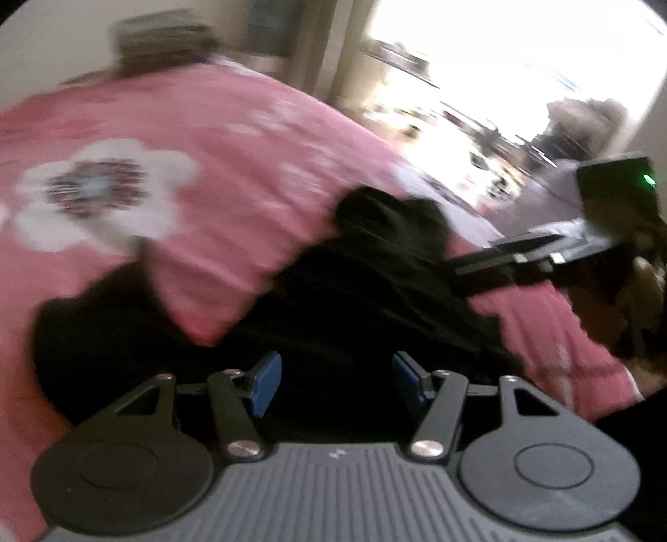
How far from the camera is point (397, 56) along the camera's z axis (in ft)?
5.051

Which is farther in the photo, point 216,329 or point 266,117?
point 266,117

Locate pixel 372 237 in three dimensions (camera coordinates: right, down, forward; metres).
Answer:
(0.037, -0.048, 0.279)

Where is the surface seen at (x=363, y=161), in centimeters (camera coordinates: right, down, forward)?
(4.8, -19.0, 43.3)

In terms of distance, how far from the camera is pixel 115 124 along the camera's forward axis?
0.349 meters

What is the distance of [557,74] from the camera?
160.8cm

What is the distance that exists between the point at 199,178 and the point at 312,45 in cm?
162.7

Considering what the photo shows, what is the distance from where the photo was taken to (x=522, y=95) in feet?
6.475

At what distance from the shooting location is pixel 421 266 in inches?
11.16

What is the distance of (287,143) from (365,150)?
0.425 ft

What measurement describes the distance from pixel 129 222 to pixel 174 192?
6.4 cm

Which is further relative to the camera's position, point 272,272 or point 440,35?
point 440,35

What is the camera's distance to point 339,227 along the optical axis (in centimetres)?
32.7

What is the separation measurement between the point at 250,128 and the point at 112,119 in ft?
0.789

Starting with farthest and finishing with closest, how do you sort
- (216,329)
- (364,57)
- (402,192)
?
(364,57) > (402,192) > (216,329)

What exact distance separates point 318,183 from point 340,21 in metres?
1.636

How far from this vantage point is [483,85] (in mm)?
2162

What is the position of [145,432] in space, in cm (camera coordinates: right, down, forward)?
(-4.5, 3.4, 6.1)

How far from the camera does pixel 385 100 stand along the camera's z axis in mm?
2023

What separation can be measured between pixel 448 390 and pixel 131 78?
2.605ft

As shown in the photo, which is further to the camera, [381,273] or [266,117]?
[266,117]

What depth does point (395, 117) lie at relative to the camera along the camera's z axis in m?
2.216

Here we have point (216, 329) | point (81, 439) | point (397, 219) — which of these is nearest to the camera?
point (81, 439)
